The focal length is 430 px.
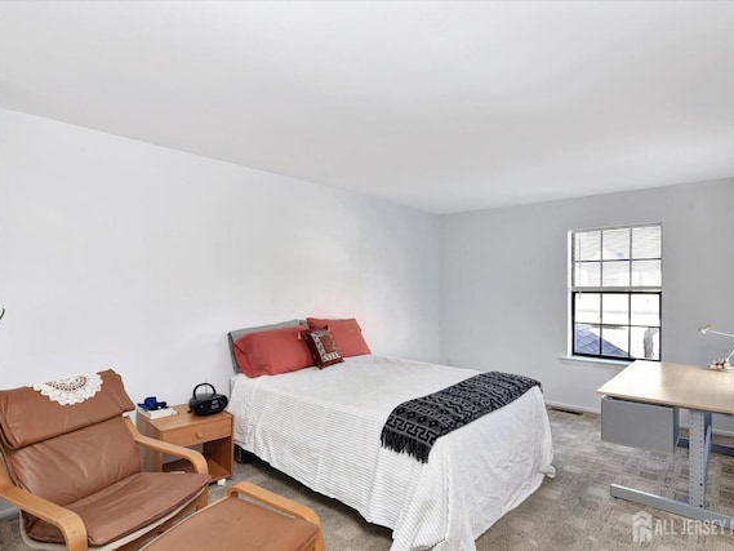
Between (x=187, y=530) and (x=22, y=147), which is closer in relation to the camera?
(x=187, y=530)

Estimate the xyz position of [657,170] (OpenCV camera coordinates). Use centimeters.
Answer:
(257, -93, 392)

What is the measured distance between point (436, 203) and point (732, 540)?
3.92m

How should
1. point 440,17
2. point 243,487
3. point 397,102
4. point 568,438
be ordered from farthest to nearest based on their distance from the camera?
point 568,438 > point 397,102 > point 243,487 > point 440,17

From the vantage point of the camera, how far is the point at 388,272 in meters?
5.35

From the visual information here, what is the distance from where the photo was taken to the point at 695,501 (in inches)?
106

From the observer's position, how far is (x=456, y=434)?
2.36m

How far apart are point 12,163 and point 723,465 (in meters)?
5.48

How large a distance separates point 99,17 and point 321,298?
124 inches

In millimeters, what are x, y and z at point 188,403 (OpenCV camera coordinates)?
(-1309, 937, 3156)

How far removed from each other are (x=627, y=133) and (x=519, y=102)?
1012 millimetres

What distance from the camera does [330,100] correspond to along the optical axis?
2.42 metres

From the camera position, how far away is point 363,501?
8.07 feet

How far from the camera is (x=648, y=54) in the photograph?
194 centimetres

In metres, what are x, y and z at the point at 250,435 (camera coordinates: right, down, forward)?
(-0.86, 1.18, 3.18)

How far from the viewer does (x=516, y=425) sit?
2.87 meters

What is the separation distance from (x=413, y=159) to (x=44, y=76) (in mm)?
2445

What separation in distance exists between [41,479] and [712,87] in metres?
3.87

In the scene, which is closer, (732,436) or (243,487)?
(243,487)

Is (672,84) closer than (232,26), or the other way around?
(232,26)

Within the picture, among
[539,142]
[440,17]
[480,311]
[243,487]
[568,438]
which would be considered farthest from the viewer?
[480,311]

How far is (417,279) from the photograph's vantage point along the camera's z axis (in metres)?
5.82

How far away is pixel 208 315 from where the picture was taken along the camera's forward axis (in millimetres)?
3543
